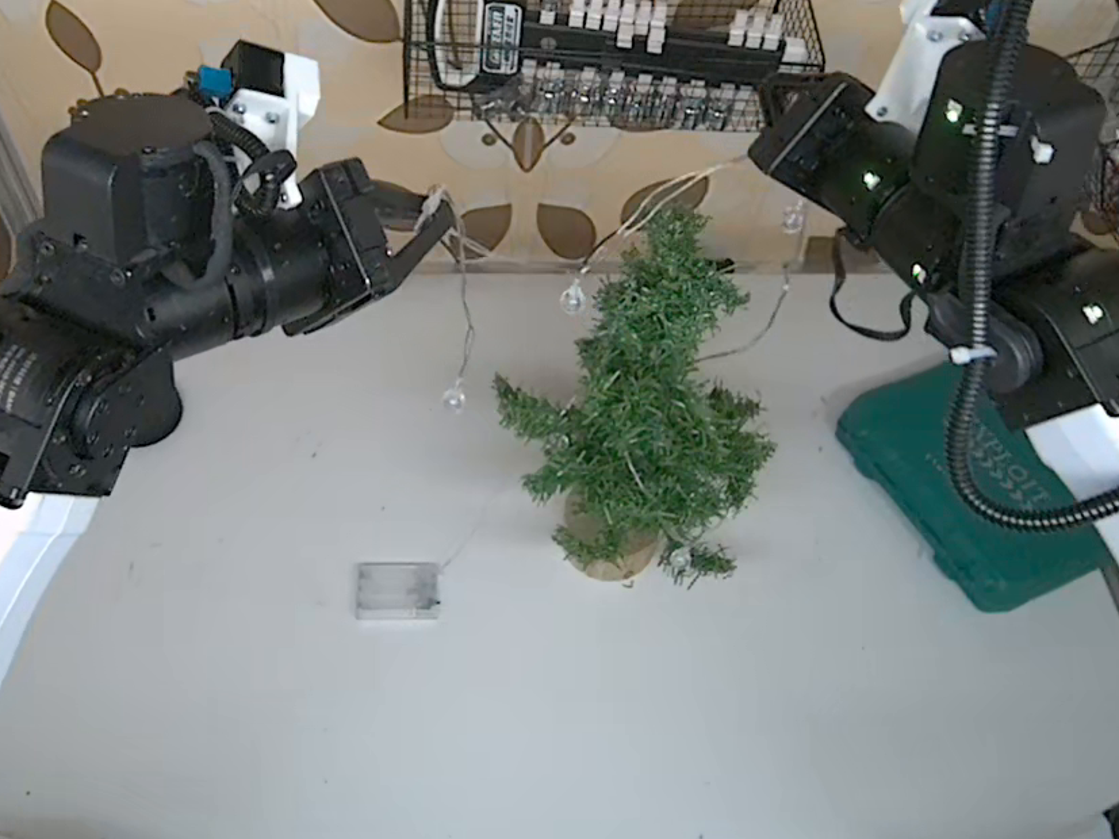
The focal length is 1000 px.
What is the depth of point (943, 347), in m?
0.468
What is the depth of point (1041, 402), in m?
0.448
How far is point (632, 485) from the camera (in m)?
0.786
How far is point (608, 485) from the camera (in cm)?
78.3
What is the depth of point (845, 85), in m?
0.532
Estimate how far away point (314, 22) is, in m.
1.013
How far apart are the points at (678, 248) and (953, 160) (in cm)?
26.0
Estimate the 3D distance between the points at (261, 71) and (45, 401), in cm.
22.7
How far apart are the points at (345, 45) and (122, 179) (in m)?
0.687
